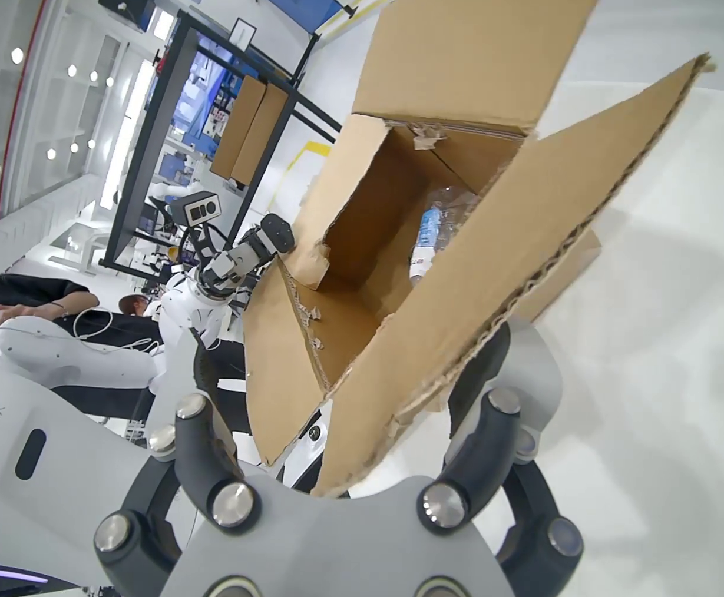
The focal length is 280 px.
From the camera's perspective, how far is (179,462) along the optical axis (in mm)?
66

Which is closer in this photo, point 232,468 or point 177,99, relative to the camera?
point 232,468

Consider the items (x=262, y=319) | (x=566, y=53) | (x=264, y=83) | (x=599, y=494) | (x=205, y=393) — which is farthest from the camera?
(x=264, y=83)

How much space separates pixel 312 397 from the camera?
0.836 feet

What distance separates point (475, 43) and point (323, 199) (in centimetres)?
24.6

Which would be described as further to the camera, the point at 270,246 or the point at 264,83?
the point at 264,83

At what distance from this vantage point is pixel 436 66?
0.23 meters

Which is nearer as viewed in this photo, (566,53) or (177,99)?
(566,53)

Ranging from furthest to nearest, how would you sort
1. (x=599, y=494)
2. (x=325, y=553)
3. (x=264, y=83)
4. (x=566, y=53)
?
(x=264, y=83) → (x=599, y=494) → (x=566, y=53) → (x=325, y=553)

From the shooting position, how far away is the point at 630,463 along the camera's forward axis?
199 mm

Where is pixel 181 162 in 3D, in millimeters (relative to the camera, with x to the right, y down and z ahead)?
(-2255, -1678, 3395)

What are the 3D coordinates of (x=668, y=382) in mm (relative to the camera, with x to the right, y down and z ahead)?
(221, 61, 194)

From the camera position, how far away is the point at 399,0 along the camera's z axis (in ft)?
0.98

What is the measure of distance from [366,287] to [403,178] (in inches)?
7.61

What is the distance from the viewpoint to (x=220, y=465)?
0.07m

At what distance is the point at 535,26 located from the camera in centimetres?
15.4

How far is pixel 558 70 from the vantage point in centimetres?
14.1

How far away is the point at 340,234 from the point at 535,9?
35.4cm

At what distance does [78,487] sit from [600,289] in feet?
2.12

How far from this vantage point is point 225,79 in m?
2.98

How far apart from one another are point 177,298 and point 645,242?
1.973 feet

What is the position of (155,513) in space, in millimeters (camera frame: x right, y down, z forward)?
(-50, 53, 66)
